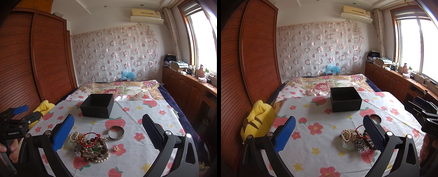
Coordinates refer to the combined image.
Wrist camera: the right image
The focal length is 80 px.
- the point at x=365, y=80 vs the point at x=324, y=61 closest: The point at x=365, y=80
- the point at x=299, y=65 vs the point at x=386, y=62 closest: The point at x=386, y=62
- real distance the point at x=299, y=65 to the point at x=301, y=23: 3.8 feet
- the point at x=392, y=51 distance to camera: 4.6 feet
- the point at x=301, y=23 depth (from camera): 4.9 feet
- depth to the point at x=330, y=41: 6.0 feet
